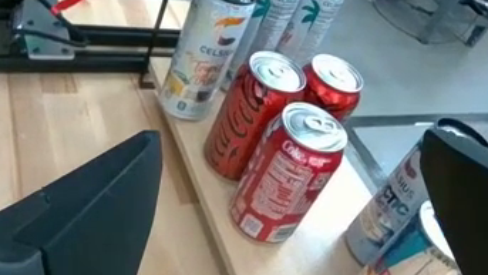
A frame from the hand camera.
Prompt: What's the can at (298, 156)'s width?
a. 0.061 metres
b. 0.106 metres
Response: a

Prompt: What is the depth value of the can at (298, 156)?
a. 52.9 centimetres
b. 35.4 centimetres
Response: b

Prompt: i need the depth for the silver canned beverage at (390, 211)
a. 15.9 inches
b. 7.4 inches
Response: a

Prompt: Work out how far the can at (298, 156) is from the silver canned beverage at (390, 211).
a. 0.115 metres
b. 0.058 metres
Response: a

